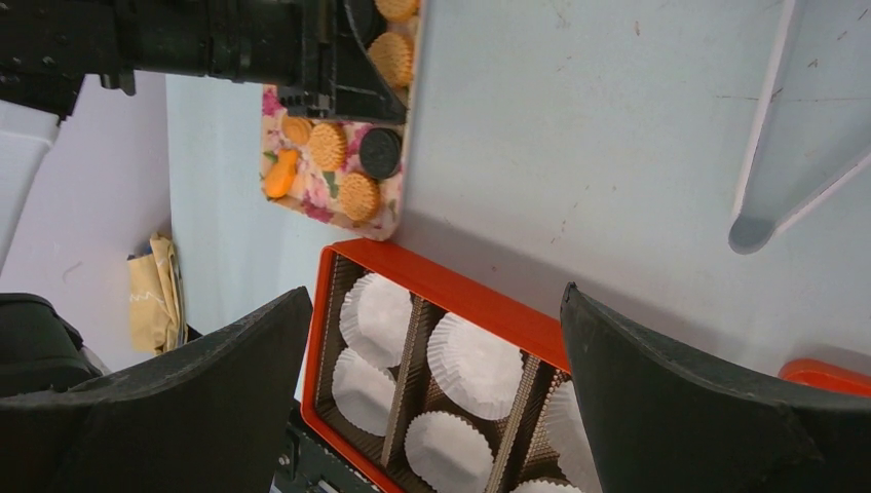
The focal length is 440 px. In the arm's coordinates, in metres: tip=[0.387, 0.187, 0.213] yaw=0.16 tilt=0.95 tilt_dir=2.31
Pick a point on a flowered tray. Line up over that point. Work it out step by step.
Flowered tray: at (312, 197)
Going straight down, the gripper lands at: (609, 237)
Gap right in the picture ≈ -0.303 m
Gap up in the picture ≈ 0.023 m
Picture right, in the arm's axes = (cos(yaw), sin(yaw)) = (cos(0.16), sin(0.16)) = (0.987, 0.159)
Picture up, in the arm's axes = (-sin(yaw), cos(yaw)) = (-0.159, 0.987)
Move = gap right × picture right + gap up × picture up = -0.303 × (0.987, 0.159) + 0.023 × (-0.159, 0.987) = (-0.303, -0.025) m
Goal = tip + move = (0.387, 0.187) + (-0.303, -0.025) = (0.084, 0.162) m
Length of the move = √((-0.303)² + (-0.025)²) = 0.304 m
Already lined up (within 0.02 m)? 0.304 ≥ 0.02, so no
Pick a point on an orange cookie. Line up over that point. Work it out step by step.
Orange cookie: at (328, 143)
Going straight down, the gripper lands at: (609, 237)
Gap right in the picture ≈ -0.264 m
Gap up in the picture ≈ 0.076 m
Picture right, in the arm's axes = (cos(yaw), sin(yaw)) = (cos(0.16), sin(0.16)) = (0.987, 0.159)
Picture up, in the arm's axes = (-sin(yaw), cos(yaw)) = (-0.159, 0.987)
Move = gap right × picture right + gap up × picture up = -0.264 × (0.987, 0.159) + 0.076 × (-0.159, 0.987) = (-0.273, 0.033) m
Goal = tip + move = (0.387, 0.187) + (-0.273, 0.033) = (0.114, 0.220) m
Length of the move = √((-0.273)² + 0.033²) = 0.275 m
Already lined up (within 0.02 m)? 0.275 ≥ 0.02, so no
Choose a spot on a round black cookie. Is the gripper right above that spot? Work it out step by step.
Round black cookie: at (382, 143)
Going straight down, the gripper lands at: (609, 237)
Gap right in the picture ≈ -0.194 m
Gap up in the picture ≈ 0.073 m
Picture right, in the arm's axes = (cos(yaw), sin(yaw)) = (cos(0.16), sin(0.16)) = (0.987, 0.159)
Picture up, in the arm's axes = (-sin(yaw), cos(yaw)) = (-0.159, 0.987)
Move = gap right × picture right + gap up × picture up = -0.194 × (0.987, 0.159) + 0.073 × (-0.159, 0.987) = (-0.203, 0.041) m
Goal = tip + move = (0.387, 0.187) + (-0.203, 0.041) = (0.184, 0.228) m
Length of the move = √((-0.203)² + 0.041²) = 0.207 m
Lined up (within 0.02 m)? 0.207 ≥ 0.02, so no
